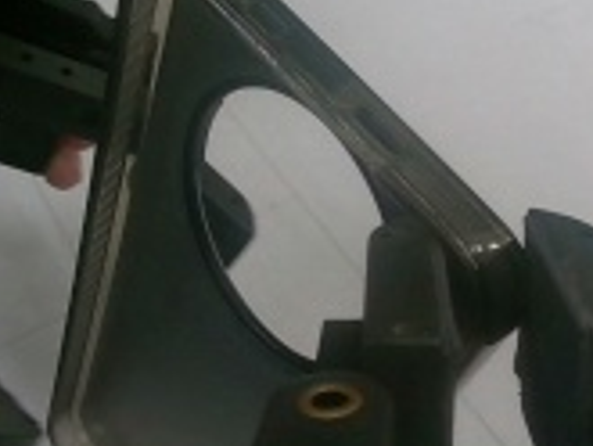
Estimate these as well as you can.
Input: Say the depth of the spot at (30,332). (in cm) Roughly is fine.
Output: about 33 centimeters
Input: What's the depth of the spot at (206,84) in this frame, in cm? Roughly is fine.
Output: about 14 centimeters
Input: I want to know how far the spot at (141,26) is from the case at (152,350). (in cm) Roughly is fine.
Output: about 8 centimeters
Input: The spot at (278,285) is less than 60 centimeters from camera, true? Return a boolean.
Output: true
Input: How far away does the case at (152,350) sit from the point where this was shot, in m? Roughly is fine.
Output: about 0.18 meters
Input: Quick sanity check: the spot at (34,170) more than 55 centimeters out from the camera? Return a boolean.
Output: false
